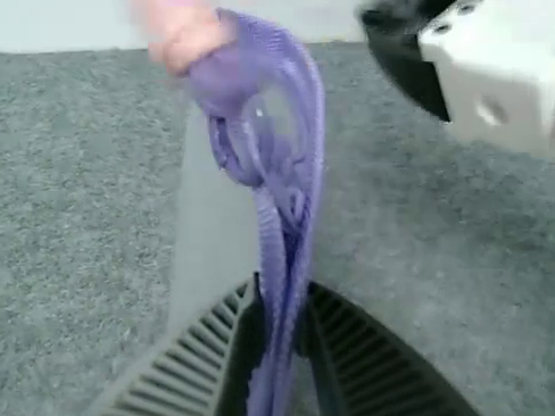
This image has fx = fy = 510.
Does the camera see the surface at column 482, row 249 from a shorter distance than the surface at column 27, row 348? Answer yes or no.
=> No
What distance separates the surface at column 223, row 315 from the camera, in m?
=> 0.116
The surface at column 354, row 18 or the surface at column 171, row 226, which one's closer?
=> surface at column 171, row 226
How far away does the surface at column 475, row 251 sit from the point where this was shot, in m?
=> 0.381
